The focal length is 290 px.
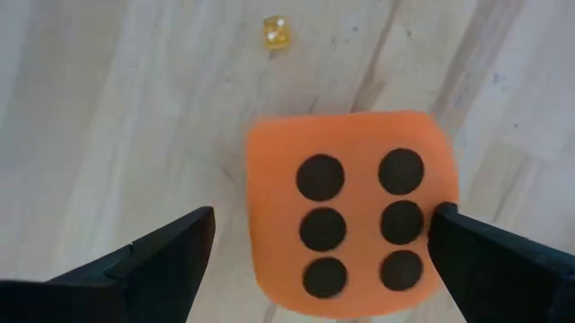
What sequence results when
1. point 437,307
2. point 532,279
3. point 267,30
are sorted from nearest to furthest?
point 532,279
point 267,30
point 437,307

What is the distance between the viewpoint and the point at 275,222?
0.111 m

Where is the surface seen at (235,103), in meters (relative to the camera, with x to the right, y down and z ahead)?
(-0.032, -0.036, 0.173)

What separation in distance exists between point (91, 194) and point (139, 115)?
2.32 inches

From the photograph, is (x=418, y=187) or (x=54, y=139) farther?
(x=54, y=139)

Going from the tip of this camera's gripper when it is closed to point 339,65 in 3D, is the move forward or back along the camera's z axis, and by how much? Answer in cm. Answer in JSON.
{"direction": "forward", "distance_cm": 6.2}

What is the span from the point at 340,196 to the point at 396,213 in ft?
0.074

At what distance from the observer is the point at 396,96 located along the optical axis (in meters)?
0.177

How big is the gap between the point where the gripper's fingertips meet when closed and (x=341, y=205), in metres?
0.011

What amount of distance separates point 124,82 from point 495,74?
223 mm

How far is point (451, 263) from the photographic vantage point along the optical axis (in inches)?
3.49

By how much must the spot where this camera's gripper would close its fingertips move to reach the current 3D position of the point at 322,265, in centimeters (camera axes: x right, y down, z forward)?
(0.3, 2.0, 0.3)

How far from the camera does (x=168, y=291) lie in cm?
7.6

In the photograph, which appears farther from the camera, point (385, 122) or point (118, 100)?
point (118, 100)

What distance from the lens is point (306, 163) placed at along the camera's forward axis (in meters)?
0.109

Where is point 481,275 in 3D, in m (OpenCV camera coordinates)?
(0.051, 0.030, 0.077)

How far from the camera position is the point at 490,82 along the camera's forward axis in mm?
178

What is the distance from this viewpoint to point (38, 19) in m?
0.159

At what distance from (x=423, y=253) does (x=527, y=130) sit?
5.48 inches

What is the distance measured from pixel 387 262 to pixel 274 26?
0.137 m

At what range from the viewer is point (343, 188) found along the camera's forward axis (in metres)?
0.111

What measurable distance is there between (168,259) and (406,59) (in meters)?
0.166

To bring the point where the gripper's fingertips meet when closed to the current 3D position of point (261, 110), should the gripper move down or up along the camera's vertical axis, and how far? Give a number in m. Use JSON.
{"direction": "up", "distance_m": 0.051}

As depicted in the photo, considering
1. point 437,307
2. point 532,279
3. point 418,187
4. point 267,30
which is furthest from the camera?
point 437,307

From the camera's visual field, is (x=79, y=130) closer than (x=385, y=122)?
No

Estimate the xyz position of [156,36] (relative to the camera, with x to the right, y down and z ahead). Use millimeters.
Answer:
(-75, -73, 163)

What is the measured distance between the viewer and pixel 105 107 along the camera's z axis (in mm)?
169
